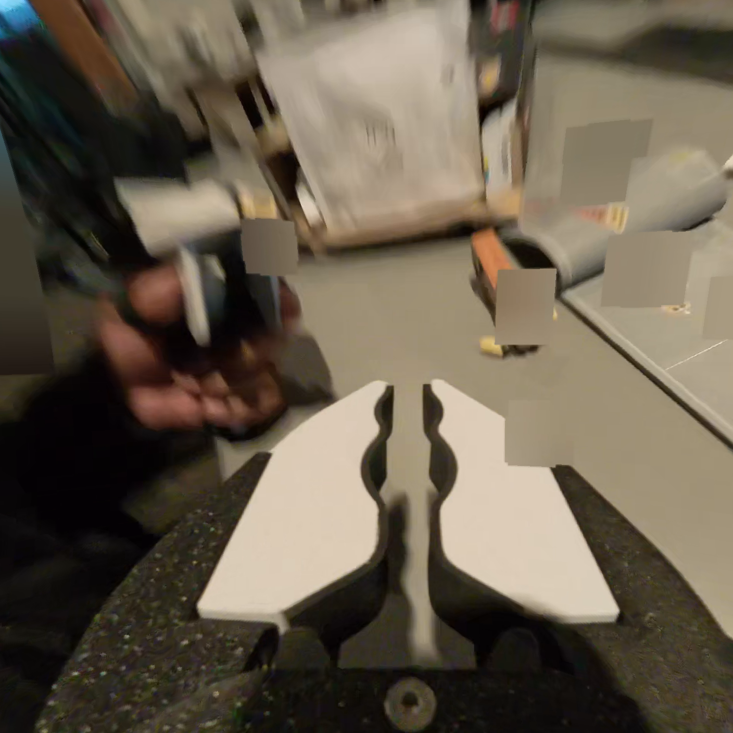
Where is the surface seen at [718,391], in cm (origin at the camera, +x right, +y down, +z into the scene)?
(18.6, 1.4, 20.1)

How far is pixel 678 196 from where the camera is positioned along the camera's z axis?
27.3 centimetres

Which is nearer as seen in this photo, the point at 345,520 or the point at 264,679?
the point at 264,679

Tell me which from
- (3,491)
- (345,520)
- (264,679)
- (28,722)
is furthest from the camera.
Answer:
(3,491)

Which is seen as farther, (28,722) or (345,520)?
(28,722)

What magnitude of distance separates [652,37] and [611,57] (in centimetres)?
6.4

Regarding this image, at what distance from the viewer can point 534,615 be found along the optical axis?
0.057 meters

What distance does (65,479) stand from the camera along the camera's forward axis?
0.902 ft

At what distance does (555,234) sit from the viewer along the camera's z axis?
0.941 ft

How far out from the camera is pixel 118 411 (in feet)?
0.933

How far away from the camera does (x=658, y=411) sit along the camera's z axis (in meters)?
0.209

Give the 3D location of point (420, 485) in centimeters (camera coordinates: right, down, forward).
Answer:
(3.2, 6.8, 22.6)

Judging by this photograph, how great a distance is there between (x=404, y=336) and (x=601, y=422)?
0.151 m

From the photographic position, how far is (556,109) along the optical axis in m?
0.496

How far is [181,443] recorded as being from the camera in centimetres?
31.5

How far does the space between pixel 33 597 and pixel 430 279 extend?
1.034ft

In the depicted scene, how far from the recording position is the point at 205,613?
0.062 meters

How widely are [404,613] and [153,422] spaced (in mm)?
191

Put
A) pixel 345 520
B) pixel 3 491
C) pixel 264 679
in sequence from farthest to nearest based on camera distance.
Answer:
pixel 3 491, pixel 345 520, pixel 264 679

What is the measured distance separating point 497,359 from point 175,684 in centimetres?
25.0

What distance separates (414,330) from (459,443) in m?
0.227

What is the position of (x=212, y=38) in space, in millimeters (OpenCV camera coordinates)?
(-599, -1302, 1960)
